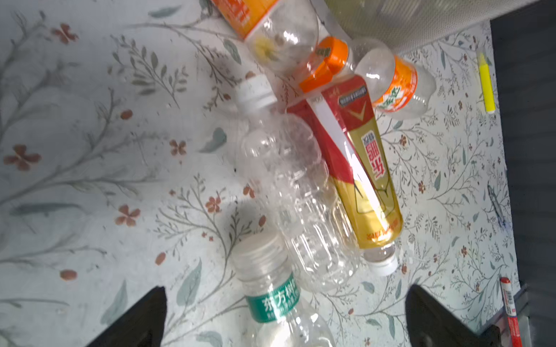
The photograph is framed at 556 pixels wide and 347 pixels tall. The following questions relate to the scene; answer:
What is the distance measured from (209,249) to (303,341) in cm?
9.4

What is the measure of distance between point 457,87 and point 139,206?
542 millimetres

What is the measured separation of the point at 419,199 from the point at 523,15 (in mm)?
557

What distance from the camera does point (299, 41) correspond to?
187 millimetres

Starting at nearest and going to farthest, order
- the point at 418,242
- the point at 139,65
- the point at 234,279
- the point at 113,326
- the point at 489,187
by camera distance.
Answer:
1. the point at 113,326
2. the point at 139,65
3. the point at 234,279
4. the point at 418,242
5. the point at 489,187

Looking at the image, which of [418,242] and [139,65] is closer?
[139,65]

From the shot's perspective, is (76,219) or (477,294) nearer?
(76,219)

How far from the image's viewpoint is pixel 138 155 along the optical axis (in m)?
0.173

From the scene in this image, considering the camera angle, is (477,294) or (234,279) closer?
(234,279)

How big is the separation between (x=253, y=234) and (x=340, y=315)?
148 mm

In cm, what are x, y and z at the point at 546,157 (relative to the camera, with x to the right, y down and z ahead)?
(60.8, -3.5, 52.6)

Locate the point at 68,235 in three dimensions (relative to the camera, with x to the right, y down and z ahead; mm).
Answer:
(-127, 35, 153)

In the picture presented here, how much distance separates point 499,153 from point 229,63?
25.01 inches

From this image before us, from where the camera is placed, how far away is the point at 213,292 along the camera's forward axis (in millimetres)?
196

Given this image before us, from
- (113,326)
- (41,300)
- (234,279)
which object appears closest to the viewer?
(113,326)

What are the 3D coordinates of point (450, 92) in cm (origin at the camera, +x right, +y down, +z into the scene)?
(31.8, -13.9, 42.8)

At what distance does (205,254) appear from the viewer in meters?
0.194

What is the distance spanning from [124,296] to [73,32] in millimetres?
164

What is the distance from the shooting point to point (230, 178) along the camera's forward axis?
20.7cm

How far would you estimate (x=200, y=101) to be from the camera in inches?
7.71

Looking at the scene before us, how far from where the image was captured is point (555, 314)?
0.537m

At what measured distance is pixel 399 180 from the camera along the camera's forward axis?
33.3cm

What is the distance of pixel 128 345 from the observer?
0.076 metres
